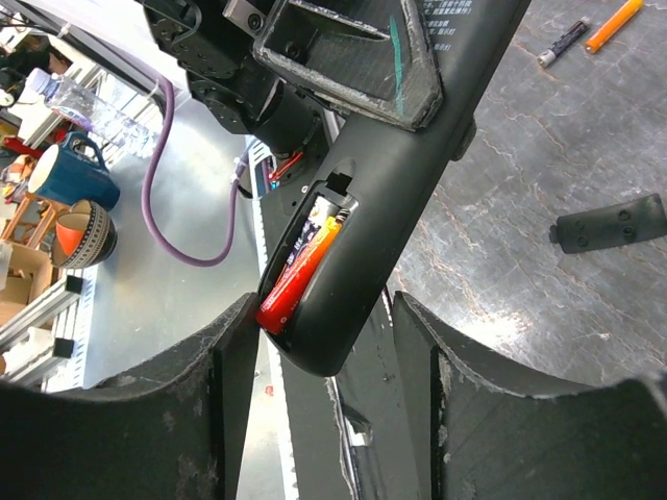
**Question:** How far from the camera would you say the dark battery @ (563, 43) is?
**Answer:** 312 mm

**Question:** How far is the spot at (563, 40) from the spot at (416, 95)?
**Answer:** 277 mm

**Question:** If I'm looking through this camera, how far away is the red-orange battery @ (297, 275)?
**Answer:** 133 mm

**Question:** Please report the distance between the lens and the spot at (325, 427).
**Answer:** 320 mm

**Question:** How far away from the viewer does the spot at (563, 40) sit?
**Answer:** 312 mm

